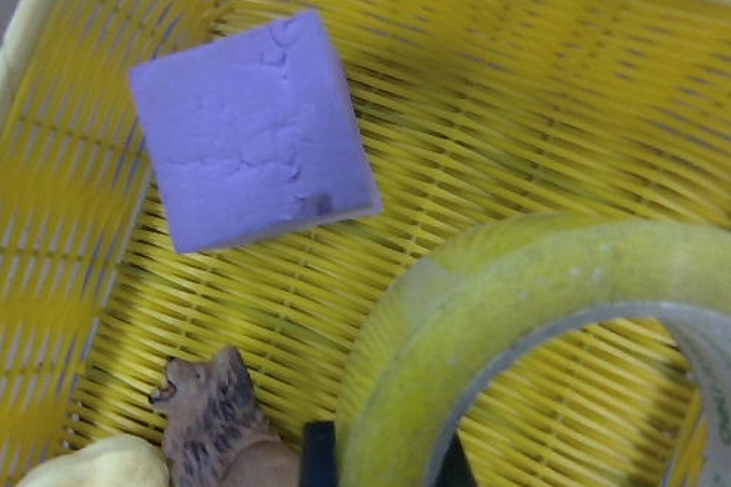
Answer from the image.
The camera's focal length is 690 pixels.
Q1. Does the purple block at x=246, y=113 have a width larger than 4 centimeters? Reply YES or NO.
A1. YES

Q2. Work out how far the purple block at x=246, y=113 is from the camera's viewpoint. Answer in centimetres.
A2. Approximately 19.7 centimeters

